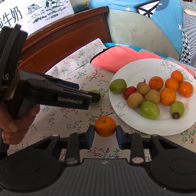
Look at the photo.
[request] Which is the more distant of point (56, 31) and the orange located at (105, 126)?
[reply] point (56, 31)
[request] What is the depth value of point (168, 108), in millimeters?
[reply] 177
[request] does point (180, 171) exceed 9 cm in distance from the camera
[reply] no
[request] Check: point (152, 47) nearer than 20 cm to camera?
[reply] no
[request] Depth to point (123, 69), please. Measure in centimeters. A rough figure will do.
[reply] 26
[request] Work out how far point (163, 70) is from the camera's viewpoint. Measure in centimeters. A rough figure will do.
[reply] 24
